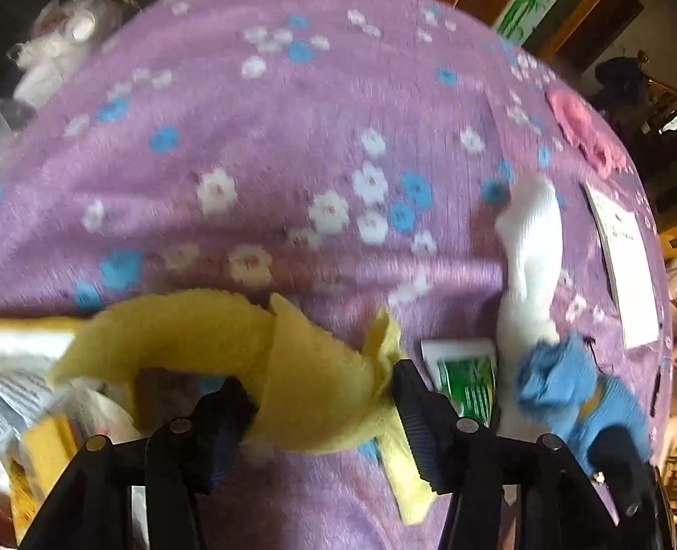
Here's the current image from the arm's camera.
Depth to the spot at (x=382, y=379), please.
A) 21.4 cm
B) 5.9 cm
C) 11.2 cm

C)

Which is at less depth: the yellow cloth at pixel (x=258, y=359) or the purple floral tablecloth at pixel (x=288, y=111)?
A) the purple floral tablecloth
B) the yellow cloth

B)

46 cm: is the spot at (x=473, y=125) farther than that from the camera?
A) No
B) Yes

A)

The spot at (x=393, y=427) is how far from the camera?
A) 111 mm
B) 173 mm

A)

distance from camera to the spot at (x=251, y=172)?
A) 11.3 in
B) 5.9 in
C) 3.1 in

B)

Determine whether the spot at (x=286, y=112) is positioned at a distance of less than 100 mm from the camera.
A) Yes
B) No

B)

